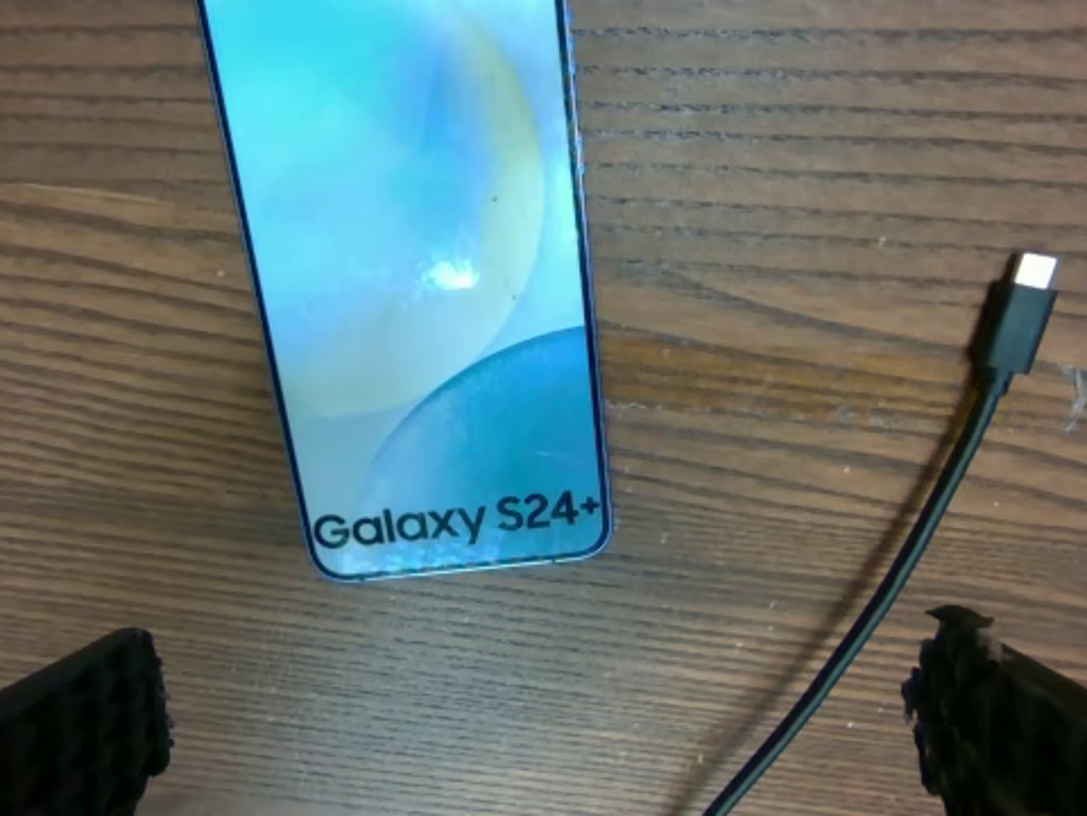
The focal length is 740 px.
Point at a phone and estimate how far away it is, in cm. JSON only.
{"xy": [397, 100], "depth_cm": 15.3}
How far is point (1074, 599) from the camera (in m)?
0.194
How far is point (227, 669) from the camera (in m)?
0.199
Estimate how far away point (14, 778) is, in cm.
6.8
